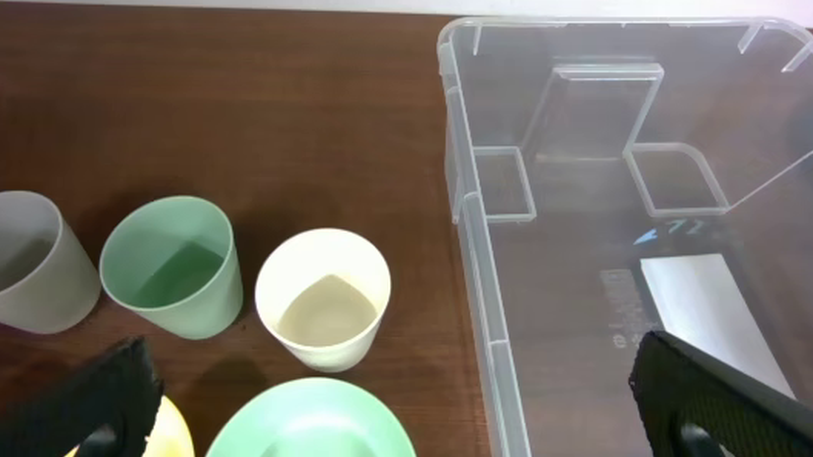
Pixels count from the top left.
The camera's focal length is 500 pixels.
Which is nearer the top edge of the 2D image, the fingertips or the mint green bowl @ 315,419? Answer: the fingertips
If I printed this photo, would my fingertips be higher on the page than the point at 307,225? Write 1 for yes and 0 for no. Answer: 0
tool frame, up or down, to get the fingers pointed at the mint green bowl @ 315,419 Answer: down
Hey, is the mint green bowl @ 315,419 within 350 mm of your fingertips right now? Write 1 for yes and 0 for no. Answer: 1
